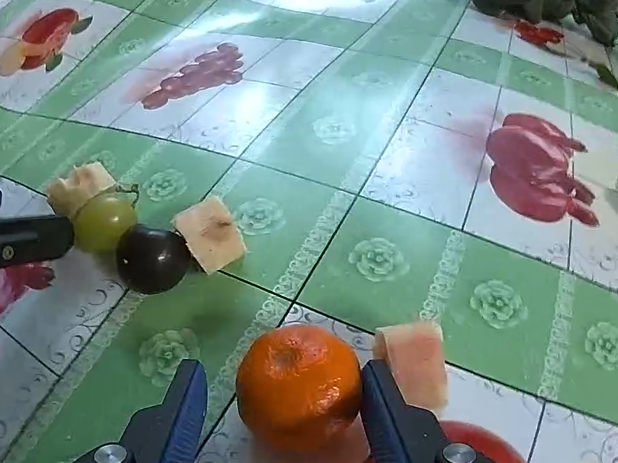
Q1. Tell me: the beige chunk at pixel (x=207, y=229) or the orange at pixel (x=297, y=377), which is nearer the camera?
A1. The orange is nearer the lens.

Q2. How much jaw opening does the beige chunk at pixel (x=207, y=229) require? Roughly is fine.
A2. Best guess: 2 centimeters.

Q3. Before the grasp: does the orange at pixel (x=297, y=377) fit within a 5 centimeters grip aperture? Write 1 for yes and 0 for no.
A3. 1

Q4. What is the true 3D distance from the green grape at pixel (x=106, y=216) to the beige chunk at pixel (x=207, y=229)? Roughly is fine.
A4. The distance is about 5 centimeters.

